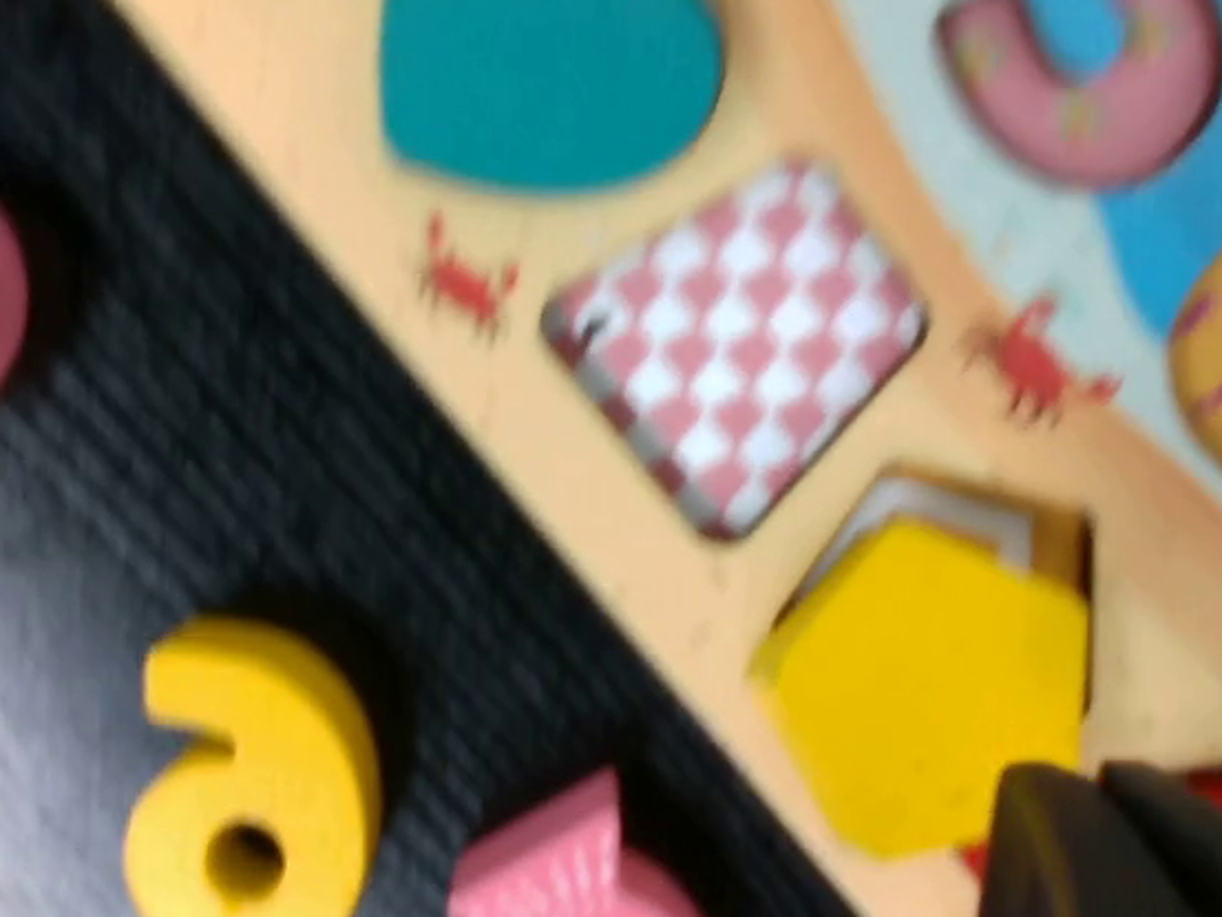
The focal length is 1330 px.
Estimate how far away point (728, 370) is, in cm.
14.8
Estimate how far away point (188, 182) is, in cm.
14.9
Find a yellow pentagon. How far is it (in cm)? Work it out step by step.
Pixel: (933, 677)
Endpoints: (807, 782), (1055, 582)
Apparent size = √((1055 - 807)² + (782 - 582)²) = 319 px
True size ≈ 3.4 cm
Distance = focal length · true size / apparent size = 1330 · 3.4 / 319 = 14.2 cm
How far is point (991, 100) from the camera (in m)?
0.138
